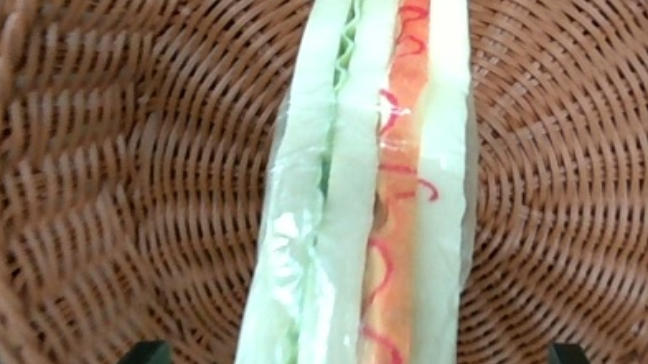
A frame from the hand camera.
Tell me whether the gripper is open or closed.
The gripper is open.
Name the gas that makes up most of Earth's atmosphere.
Nitrogen
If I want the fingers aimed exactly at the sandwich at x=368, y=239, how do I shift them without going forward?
0.2 cm right, 3.2 cm up
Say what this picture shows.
A toy-like sandwich with pale layers, a green wavy filling and an orange filling with red squiggles lies in clear wrapping on a brown woven wicker surface.
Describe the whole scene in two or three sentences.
The view looks down on a brown wicker surface, woven in a curving pattern, that looks like the inside of a basket. A long, pale, sandwich-like item in shiny clear wrapping lies on it, with green and orange layers showing between the white ones. Dark gripper tips peek in at the bottom edge of the photo.
